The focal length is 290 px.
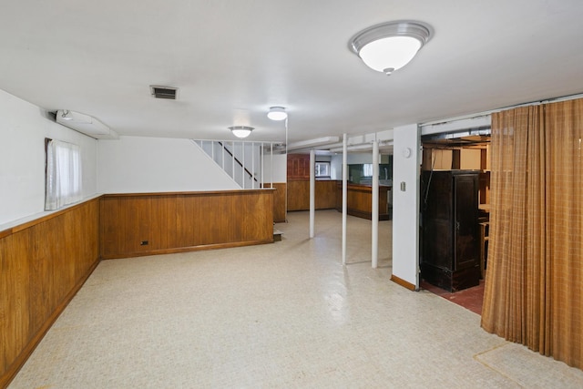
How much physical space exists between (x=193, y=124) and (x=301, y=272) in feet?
8.59

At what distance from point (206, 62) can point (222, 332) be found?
227 cm

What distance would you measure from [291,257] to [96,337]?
9.98ft

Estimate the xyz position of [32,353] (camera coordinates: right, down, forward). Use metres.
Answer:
(-2.08, 1.28, 2.31)

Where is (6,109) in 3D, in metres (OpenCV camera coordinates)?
(-2.23, -0.66, 2.25)

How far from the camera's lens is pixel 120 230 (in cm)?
499

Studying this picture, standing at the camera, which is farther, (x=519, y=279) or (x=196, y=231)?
(x=196, y=231)

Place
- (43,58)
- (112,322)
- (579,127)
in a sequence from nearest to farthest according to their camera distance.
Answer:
1. (43,58)
2. (579,127)
3. (112,322)

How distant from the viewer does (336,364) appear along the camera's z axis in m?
2.20

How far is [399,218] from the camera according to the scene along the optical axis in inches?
151

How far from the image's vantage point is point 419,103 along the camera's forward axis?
2551 mm

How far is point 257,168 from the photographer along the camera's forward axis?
7.27 meters

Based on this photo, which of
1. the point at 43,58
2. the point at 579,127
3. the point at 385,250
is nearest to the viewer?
the point at 43,58

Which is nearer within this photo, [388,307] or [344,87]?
[344,87]

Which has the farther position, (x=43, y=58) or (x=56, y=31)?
(x=43, y=58)

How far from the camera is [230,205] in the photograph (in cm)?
574

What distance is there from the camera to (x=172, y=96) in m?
2.32

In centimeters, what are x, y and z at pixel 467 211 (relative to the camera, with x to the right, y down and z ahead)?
(225, 22, 366)

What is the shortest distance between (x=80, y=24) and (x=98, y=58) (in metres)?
0.42

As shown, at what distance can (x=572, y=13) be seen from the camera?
1.09m

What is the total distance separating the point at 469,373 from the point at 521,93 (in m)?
2.13

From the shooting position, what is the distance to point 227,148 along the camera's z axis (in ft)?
20.6

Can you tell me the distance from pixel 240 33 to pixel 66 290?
3.48m
